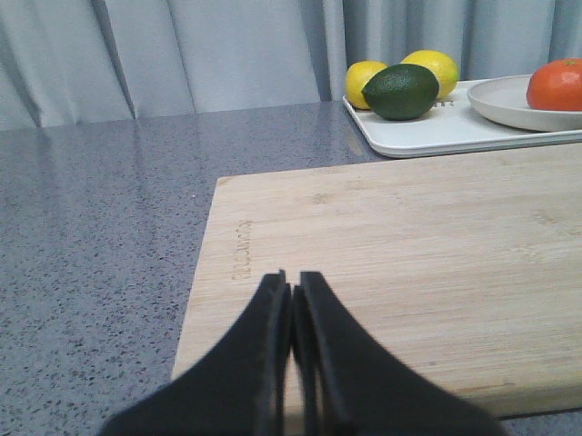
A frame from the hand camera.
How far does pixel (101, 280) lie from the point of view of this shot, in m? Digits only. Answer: 0.280
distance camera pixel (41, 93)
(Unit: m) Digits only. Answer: 0.622
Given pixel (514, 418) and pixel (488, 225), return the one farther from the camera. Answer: pixel (488, 225)
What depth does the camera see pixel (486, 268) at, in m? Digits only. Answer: 0.230
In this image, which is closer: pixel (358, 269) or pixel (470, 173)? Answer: pixel (358, 269)
